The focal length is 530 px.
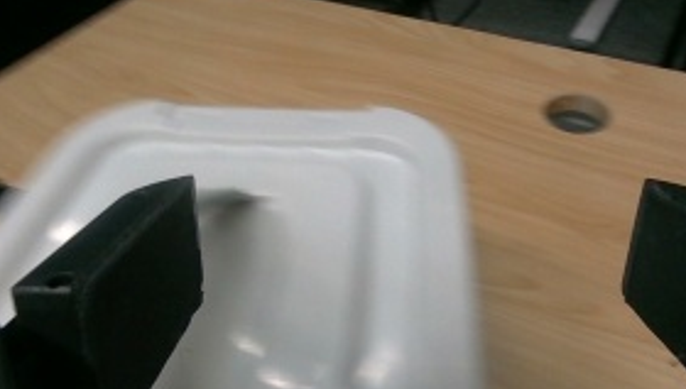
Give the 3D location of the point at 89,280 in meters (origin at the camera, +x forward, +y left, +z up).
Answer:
(0.067, 0.032, -0.011)

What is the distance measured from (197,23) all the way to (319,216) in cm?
47.3

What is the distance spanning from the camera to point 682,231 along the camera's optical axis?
0.081 meters

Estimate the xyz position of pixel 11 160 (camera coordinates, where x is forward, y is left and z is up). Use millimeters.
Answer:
(471, 290, 30)

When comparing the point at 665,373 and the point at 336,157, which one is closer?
the point at 336,157

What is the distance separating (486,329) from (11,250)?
0.762 ft

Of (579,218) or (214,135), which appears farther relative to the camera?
(579,218)

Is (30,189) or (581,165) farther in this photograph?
(581,165)

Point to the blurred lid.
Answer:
(307, 258)

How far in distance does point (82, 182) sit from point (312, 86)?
28.1 centimetres

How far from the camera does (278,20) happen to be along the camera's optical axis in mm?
578

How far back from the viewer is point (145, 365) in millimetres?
82

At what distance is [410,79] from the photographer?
469 mm

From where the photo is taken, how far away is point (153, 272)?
84mm

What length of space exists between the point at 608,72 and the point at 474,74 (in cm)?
11.1

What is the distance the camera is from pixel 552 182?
0.364 meters

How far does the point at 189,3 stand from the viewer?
2.088ft

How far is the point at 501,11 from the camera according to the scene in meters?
1.735
